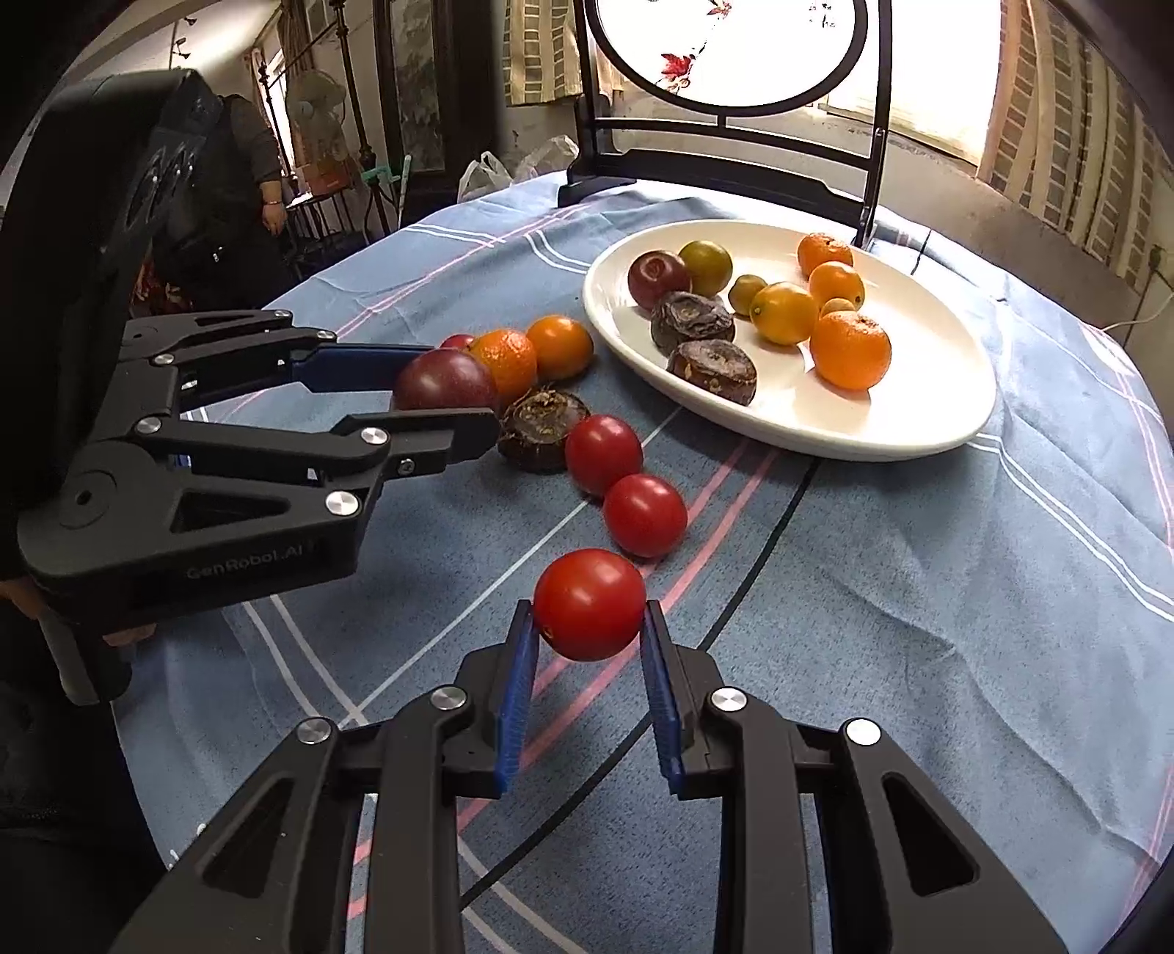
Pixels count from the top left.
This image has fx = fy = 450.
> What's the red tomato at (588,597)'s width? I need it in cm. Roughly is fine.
approximately 3cm
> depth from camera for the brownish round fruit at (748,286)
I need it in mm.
approximately 233mm
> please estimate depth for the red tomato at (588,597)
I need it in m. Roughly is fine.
approximately 0.11m
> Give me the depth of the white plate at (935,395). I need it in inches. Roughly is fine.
approximately 8in
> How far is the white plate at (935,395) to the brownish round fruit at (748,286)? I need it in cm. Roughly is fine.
approximately 13cm
